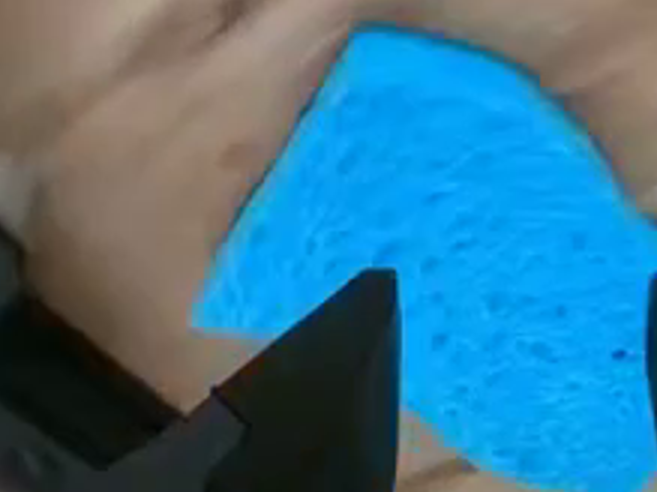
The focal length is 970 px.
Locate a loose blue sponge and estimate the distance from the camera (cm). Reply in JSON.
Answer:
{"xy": [475, 250], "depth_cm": 18.4}

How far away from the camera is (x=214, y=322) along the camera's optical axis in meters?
0.195

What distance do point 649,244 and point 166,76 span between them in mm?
96

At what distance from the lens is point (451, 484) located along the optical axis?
0.249m

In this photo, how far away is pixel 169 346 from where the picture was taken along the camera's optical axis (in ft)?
0.725

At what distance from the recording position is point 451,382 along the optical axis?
0.671ft

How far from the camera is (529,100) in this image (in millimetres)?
165

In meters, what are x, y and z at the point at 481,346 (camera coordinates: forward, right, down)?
(0.198, 0.031, 0.020)

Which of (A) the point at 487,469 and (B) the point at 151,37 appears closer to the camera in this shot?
(B) the point at 151,37

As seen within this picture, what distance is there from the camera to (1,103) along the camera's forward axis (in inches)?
7.21

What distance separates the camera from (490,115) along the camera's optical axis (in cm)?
16.6

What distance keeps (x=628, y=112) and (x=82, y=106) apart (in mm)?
101

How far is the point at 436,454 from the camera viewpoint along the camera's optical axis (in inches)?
9.54

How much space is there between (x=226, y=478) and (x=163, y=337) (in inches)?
6.25

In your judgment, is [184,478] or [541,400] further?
[541,400]

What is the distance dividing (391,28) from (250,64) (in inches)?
1.07

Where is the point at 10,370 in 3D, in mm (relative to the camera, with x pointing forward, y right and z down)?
(204, -62, 24)

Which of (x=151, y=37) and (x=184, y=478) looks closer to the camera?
(x=184, y=478)
